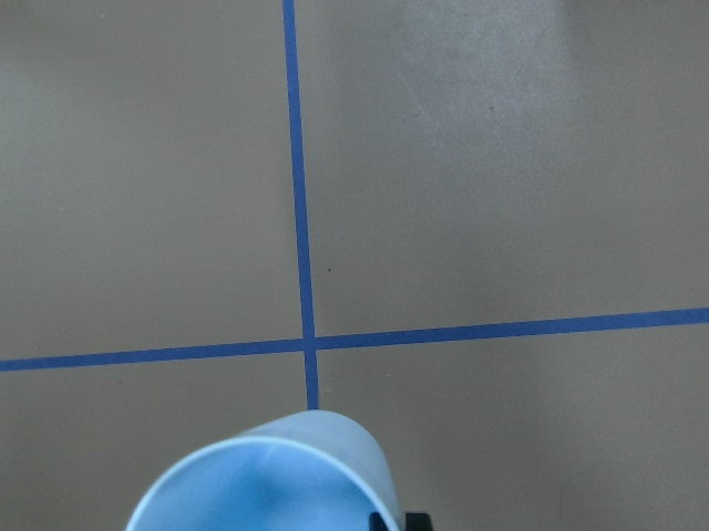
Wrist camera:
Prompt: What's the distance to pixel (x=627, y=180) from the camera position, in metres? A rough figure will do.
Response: About 0.36 m

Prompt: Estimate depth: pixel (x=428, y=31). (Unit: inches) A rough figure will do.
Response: About 16 in

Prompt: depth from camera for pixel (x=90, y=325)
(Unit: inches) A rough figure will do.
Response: About 18 in

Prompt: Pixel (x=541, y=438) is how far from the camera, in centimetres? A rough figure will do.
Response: About 36 cm

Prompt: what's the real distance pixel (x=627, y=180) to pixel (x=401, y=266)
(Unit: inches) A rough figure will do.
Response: About 7 in

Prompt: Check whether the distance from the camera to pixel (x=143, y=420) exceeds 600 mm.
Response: No

